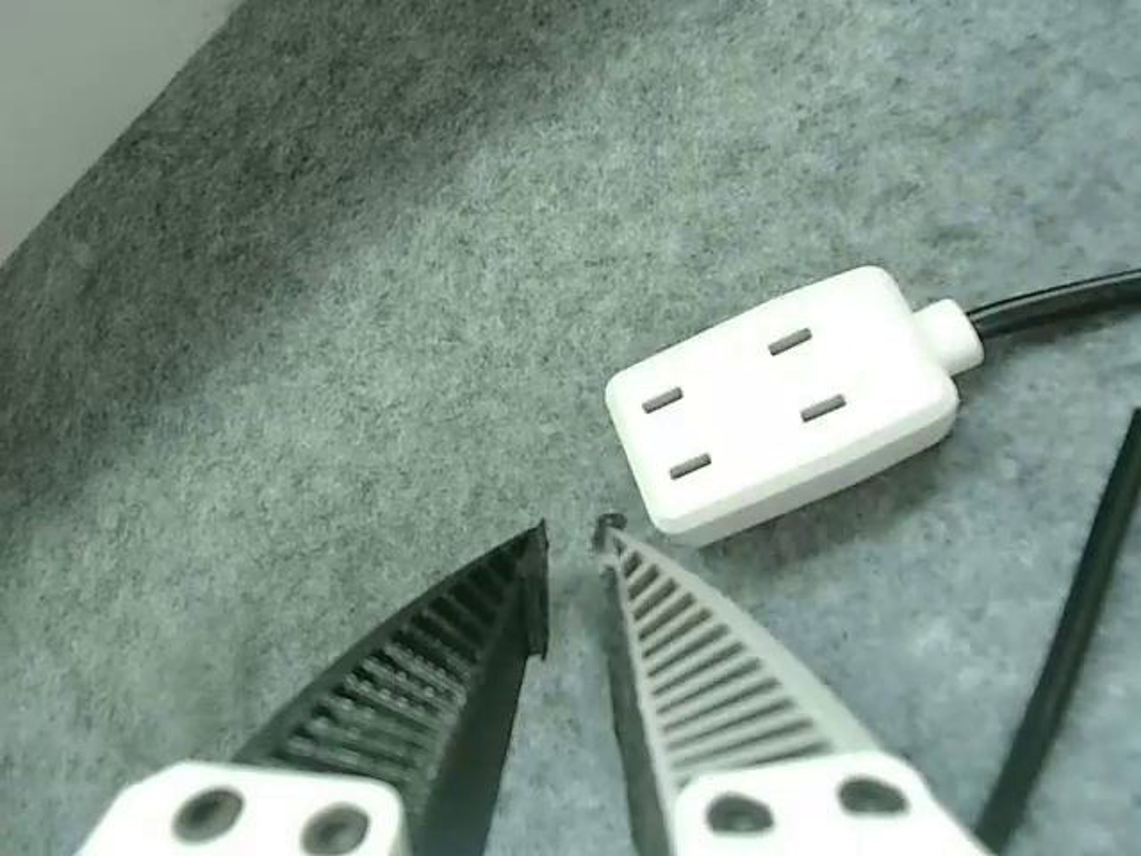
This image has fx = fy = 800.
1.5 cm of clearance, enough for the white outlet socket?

no

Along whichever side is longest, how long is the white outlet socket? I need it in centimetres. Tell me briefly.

Maybe 5.5 cm.

